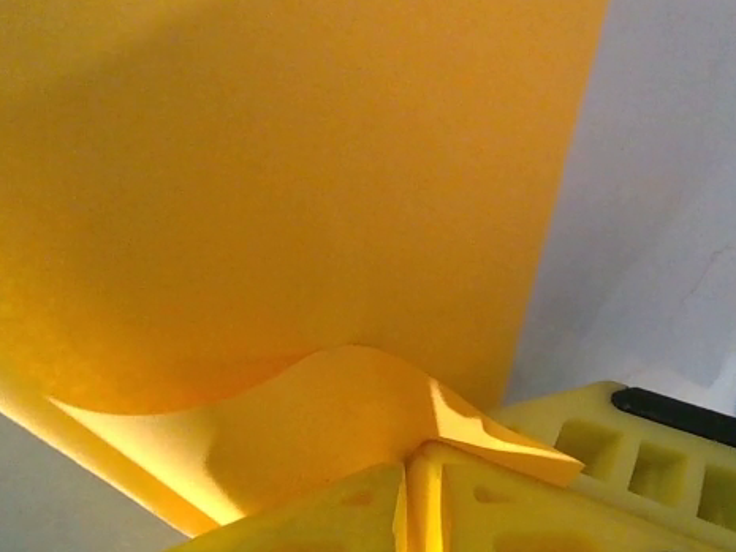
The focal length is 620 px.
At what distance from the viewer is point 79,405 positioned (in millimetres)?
77

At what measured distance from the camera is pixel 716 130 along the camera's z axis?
16.6 cm

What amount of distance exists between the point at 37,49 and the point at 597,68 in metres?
0.101

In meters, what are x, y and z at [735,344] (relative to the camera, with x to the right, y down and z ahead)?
(0.144, 0.027, 0.233)

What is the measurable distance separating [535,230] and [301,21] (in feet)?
0.220

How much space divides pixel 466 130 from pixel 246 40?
42 mm

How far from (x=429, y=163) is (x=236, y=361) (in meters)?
0.043

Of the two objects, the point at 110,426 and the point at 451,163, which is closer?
the point at 110,426

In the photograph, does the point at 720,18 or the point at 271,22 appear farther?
the point at 720,18

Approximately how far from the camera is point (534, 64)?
110 millimetres

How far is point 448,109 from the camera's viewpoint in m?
0.100

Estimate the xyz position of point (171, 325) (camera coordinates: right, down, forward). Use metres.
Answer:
(-0.025, 0.006, 0.081)

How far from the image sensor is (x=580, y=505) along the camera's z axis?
0.241 feet

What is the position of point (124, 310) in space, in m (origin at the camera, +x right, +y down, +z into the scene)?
(-0.029, 0.004, 0.077)

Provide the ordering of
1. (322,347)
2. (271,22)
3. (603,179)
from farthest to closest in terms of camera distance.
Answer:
1. (603,179)
2. (322,347)
3. (271,22)

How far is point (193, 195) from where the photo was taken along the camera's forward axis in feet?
0.256

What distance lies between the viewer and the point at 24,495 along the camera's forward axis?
76 millimetres

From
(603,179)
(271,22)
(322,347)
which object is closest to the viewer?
(271,22)

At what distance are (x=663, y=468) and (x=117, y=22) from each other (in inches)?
4.28

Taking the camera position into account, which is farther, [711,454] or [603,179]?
[603,179]

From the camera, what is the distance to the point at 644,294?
168 millimetres

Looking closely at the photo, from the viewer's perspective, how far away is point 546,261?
13.2 centimetres

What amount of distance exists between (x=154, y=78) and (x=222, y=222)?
0.019 m
